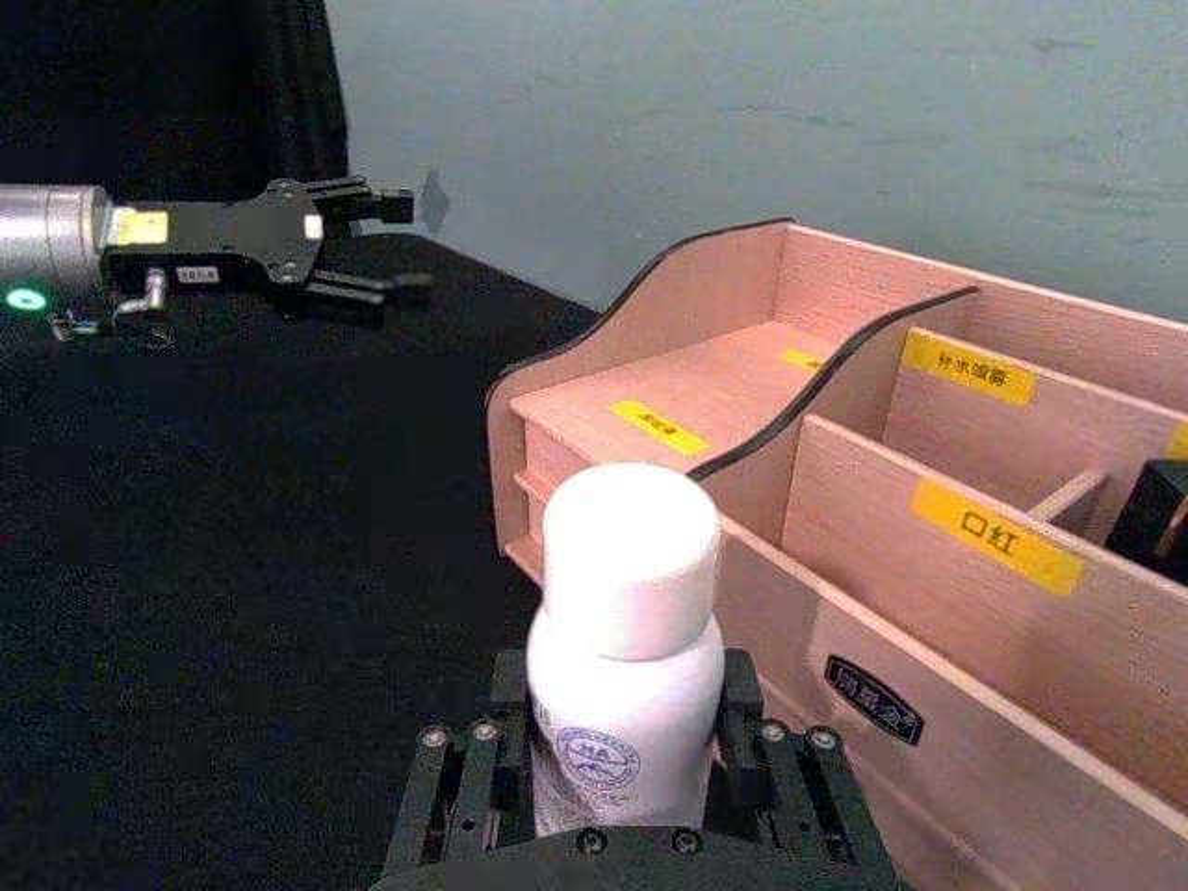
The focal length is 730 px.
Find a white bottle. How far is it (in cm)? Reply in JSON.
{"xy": [624, 641], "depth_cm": 12.9}
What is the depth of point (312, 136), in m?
0.909
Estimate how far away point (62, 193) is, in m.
0.332
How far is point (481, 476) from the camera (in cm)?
42.4
